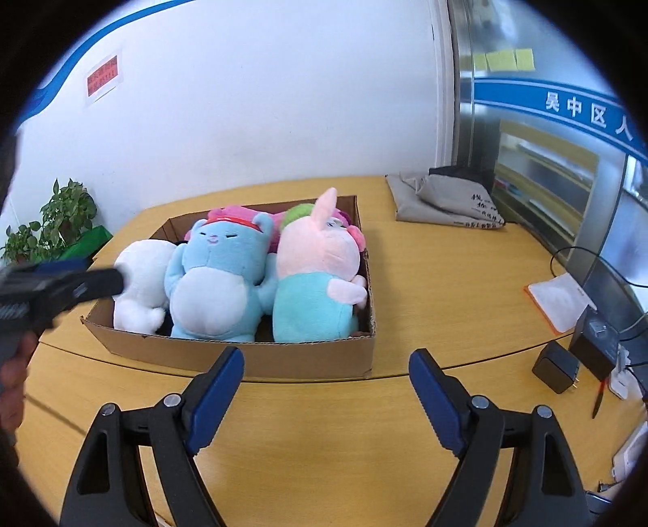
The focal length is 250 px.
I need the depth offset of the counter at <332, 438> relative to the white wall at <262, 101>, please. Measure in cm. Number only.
-46

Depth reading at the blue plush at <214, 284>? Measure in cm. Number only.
26

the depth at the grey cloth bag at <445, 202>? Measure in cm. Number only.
55

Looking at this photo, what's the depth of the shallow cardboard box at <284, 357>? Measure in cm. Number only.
24

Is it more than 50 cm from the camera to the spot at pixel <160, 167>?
Yes.

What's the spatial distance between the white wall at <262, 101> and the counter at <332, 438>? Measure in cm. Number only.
94

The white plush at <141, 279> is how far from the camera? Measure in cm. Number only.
29

